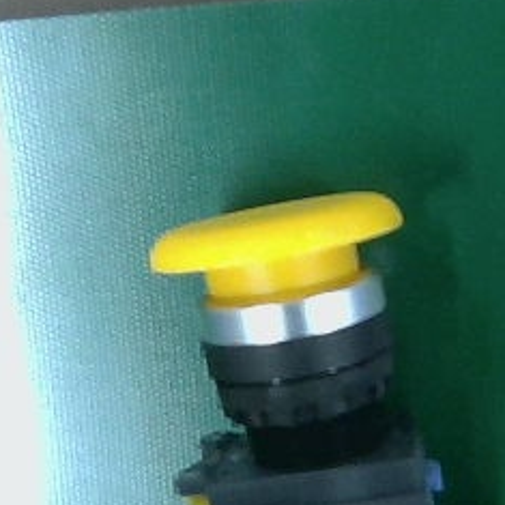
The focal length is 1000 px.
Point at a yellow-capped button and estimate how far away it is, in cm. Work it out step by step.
Location: (286, 250)
Opposite edges: (177, 272), (396, 228)
Apparent size = sqrt((396 - 177)^2 + (272 - 228)^2) = 223 px
Actual size: about 3.5 cm
Depth = focal length * actual size / apparent size = 1000 * 3.5 / 223 = 15.7 cm
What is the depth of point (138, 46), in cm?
17.0
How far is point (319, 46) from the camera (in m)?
0.168
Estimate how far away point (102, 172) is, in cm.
17.4
